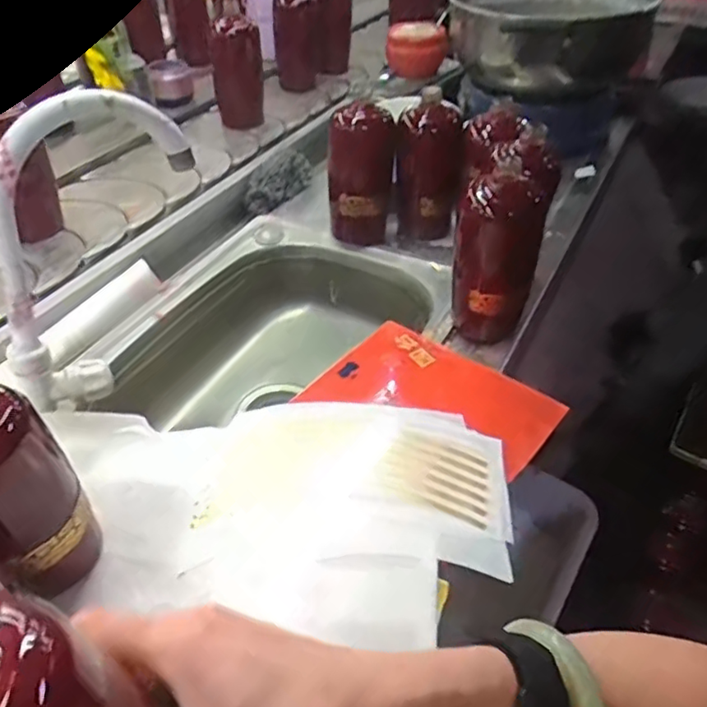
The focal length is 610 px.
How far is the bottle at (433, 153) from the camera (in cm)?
78.0
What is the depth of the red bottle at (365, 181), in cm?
78.6
